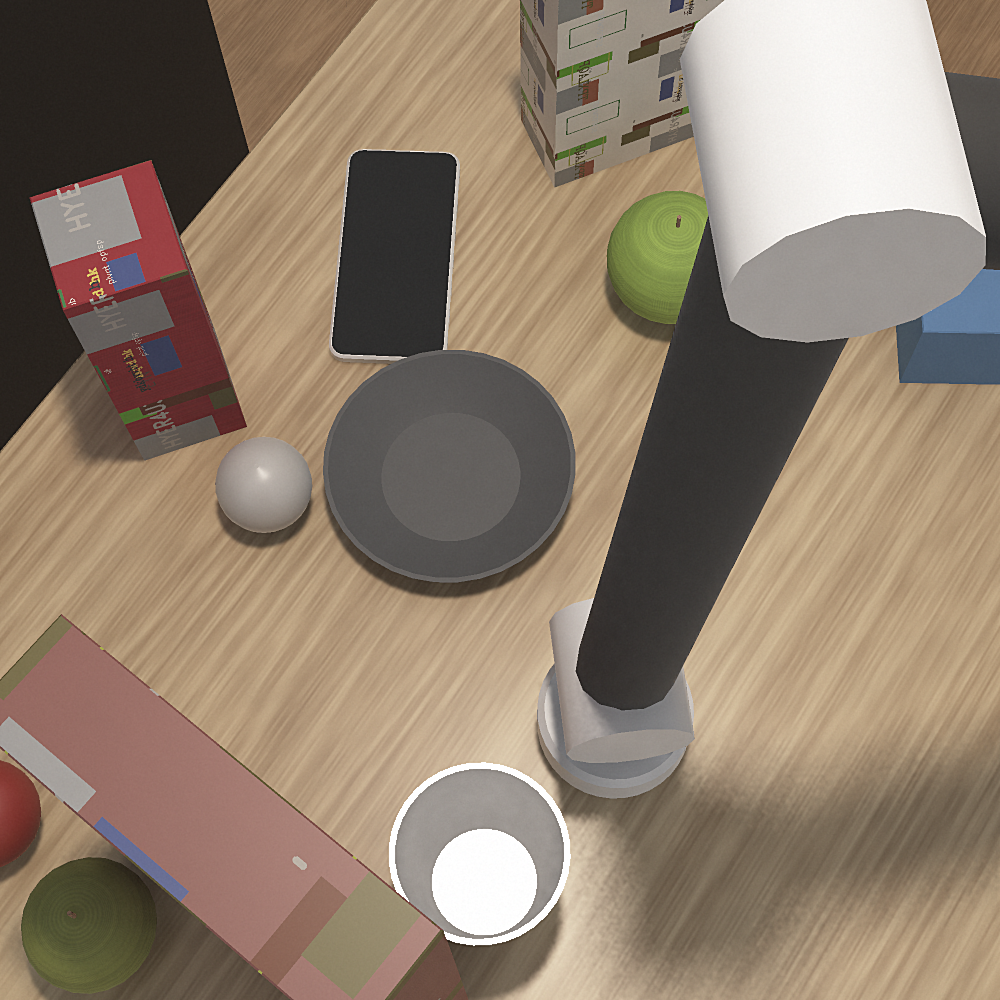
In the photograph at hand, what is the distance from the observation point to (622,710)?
84.8cm

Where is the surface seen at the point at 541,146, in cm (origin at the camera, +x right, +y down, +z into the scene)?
(2.7, -22.9, 110.0)

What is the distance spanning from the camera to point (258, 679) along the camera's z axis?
989mm

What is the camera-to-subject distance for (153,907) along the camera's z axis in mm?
908

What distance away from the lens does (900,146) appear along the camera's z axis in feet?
1.33

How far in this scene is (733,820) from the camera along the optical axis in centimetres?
95.4

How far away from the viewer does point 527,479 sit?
1.03 meters

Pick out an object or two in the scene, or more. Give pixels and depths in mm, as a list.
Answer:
- cup (480,852): 946 mm
- plate (449,466): 1033 mm

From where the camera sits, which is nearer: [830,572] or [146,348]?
[146,348]

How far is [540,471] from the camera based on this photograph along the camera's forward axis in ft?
3.36

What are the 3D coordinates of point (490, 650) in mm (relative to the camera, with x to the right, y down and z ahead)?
(-6, 88, 993)

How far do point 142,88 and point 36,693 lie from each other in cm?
102.2

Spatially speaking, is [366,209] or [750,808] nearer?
[750,808]

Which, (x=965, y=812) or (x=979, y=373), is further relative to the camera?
(x=979, y=373)

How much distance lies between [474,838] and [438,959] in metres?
0.26

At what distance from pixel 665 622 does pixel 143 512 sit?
42.5 cm

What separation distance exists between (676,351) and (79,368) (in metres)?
0.62

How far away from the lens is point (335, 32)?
203.3 cm
